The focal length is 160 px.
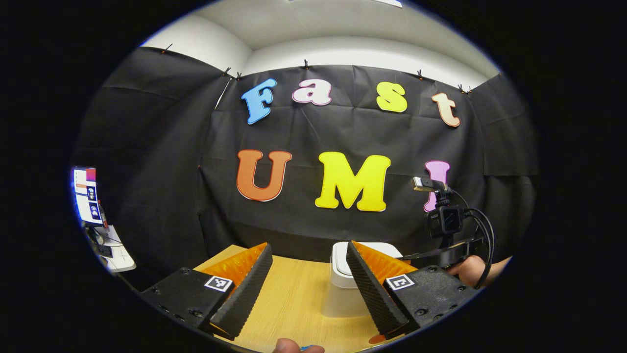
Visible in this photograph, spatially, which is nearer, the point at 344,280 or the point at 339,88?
the point at 344,280

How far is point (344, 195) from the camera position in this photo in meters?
0.654

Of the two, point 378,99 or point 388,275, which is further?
point 378,99

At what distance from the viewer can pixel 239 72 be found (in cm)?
94.5

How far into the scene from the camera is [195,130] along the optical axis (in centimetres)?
73.0

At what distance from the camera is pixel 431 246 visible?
564 millimetres

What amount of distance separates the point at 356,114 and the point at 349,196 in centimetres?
44.8

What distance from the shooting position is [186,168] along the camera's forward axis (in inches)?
27.35

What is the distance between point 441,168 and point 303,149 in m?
0.687

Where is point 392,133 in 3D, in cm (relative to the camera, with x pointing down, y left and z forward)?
(-24.6, -38.4, 65.2)

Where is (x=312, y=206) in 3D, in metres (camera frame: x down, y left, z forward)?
(0.136, -0.002, 0.671)

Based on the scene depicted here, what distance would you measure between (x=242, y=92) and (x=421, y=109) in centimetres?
112.3

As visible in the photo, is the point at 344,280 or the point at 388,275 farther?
the point at 344,280

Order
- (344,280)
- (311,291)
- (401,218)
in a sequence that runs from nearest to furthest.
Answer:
(344,280) < (311,291) < (401,218)

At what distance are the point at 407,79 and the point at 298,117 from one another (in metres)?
0.767

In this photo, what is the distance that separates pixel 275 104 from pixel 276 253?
90.2 cm

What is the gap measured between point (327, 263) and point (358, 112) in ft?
2.713

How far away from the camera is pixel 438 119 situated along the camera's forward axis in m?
0.584

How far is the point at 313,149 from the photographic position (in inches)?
27.87

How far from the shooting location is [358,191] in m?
0.648

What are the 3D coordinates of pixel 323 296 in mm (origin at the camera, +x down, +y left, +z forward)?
(451, -37, 386)

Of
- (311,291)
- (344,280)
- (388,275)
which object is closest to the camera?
(388,275)

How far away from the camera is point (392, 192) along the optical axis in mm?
621
